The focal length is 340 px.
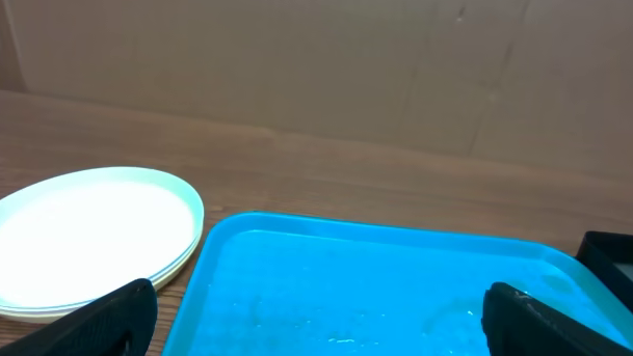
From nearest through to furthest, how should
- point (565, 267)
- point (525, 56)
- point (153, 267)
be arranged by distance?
point (153, 267), point (565, 267), point (525, 56)

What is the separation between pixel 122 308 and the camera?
0.261ft

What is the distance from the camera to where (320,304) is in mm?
289

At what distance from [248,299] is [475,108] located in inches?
20.13

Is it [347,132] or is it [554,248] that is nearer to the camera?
[554,248]

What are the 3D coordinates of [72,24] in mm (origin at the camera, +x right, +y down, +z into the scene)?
(-380, -239, 524)

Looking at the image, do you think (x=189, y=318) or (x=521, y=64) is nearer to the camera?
(x=189, y=318)

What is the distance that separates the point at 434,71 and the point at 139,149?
47.4 centimetres

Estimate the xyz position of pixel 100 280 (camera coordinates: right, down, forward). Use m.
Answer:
(-0.175, 0.083, 0.273)

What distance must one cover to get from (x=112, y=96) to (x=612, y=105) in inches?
34.64

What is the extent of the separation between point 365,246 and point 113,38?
0.505 m

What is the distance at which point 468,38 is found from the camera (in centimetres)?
53.8

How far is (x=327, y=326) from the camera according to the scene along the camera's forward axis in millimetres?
272

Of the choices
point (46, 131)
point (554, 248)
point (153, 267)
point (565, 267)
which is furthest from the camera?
point (46, 131)

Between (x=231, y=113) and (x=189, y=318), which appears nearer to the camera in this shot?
(x=189, y=318)

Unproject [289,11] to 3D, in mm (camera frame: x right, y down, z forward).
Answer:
(-41, -256, 517)

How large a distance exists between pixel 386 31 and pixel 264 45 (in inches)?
7.66

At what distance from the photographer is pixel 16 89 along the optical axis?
0.572 metres

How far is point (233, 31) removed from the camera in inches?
20.89

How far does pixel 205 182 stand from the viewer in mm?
426

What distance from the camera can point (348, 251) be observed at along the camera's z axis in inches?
13.94

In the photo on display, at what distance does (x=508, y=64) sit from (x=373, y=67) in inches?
8.95

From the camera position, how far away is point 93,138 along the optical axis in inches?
18.78
